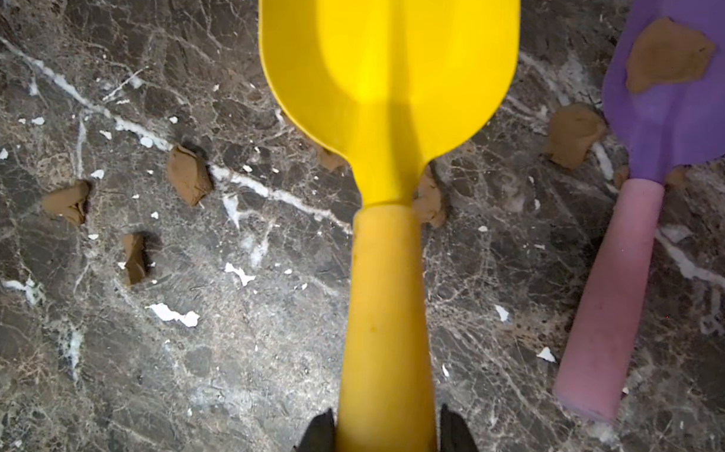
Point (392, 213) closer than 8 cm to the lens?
No.

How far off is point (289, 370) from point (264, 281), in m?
Approximately 0.047 m.

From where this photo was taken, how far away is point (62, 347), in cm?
Approximately 24.8 cm.

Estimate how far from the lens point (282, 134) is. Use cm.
Approximately 22.5 cm.

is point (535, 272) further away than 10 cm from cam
Yes.

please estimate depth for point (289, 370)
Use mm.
Approximately 222 mm.

